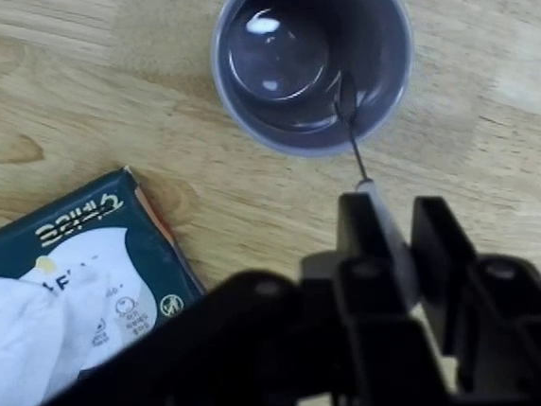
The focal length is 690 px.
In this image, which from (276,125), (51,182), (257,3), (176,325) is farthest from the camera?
(51,182)

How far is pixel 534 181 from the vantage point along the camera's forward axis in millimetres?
444

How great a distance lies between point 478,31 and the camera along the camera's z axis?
417mm

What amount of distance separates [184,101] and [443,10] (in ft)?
0.539

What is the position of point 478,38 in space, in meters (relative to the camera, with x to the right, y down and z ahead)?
(0.127, -0.101, 0.418)

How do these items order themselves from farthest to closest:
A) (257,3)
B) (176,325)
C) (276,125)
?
(257,3), (276,125), (176,325)

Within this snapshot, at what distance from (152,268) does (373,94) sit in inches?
6.56

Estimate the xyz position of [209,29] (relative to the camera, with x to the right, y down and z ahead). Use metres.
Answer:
(-0.036, -0.101, 0.399)

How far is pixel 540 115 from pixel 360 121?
0.602ft

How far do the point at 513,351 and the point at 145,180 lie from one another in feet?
1.086

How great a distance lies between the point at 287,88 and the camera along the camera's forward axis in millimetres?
404

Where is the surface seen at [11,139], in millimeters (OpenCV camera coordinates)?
(-150, -37, 401)

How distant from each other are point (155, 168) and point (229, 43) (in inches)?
3.42

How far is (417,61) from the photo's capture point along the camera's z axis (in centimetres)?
41.7

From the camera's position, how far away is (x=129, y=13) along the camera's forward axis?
1.286 ft

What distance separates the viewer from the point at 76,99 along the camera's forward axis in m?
0.400

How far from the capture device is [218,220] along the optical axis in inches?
16.77

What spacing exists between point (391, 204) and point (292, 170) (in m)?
0.067

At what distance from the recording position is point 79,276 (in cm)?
39.3

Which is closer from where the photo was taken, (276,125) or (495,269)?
(495,269)

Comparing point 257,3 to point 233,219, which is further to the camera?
point 233,219

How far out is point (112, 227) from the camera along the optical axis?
15.41 inches

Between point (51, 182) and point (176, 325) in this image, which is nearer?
point (176, 325)
